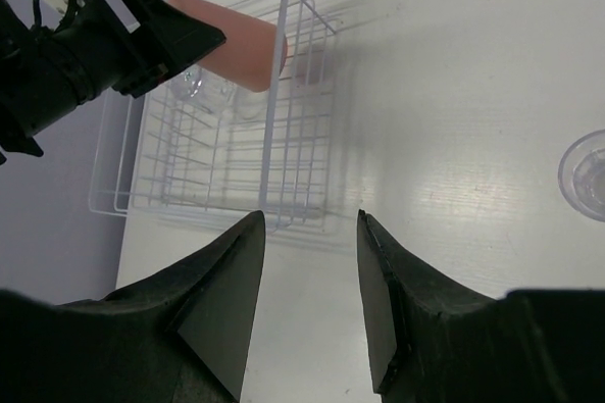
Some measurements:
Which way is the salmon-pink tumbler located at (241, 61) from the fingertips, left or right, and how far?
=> 89 mm to the left, more or less.
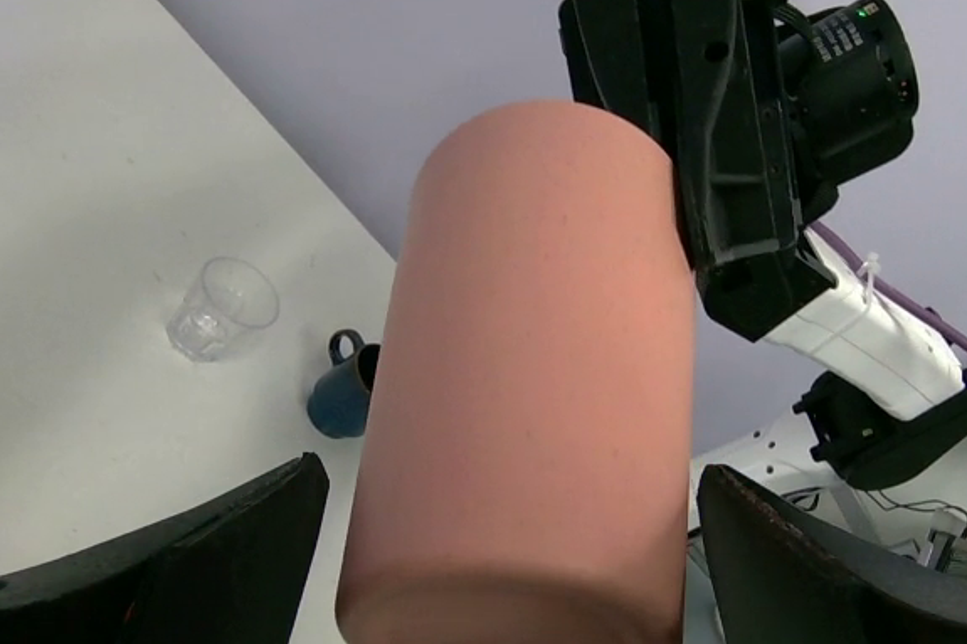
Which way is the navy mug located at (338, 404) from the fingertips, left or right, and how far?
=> 165 mm to the left, more or less.
